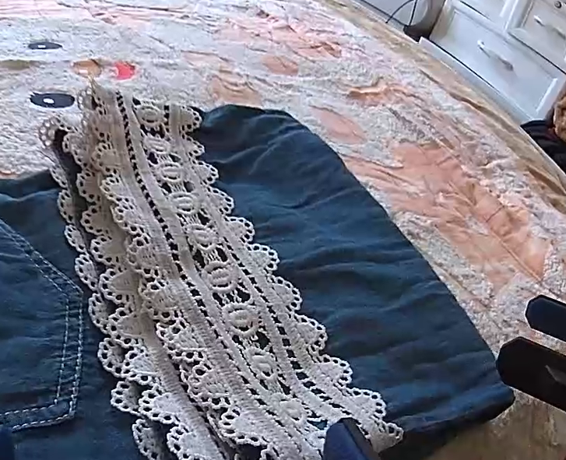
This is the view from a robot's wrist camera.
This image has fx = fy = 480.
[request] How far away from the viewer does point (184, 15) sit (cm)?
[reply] 54.0 centimeters
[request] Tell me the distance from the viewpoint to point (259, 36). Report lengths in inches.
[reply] 21.6 inches
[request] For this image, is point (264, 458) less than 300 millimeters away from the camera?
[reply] Yes
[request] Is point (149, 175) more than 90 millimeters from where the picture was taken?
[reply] Yes
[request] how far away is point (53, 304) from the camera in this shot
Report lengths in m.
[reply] 0.157 meters
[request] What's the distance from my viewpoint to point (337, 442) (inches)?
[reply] 4.5 inches
